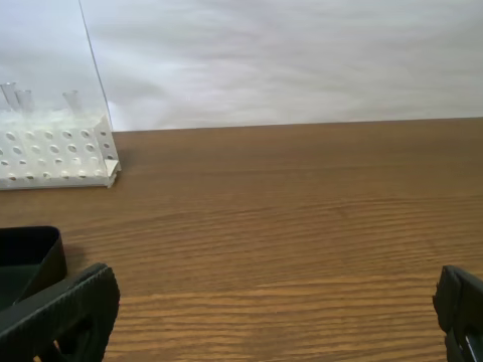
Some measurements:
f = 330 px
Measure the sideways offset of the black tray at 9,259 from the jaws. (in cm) left: 27.6 centimeters
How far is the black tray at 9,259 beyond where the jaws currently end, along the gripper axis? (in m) 0.143 meters
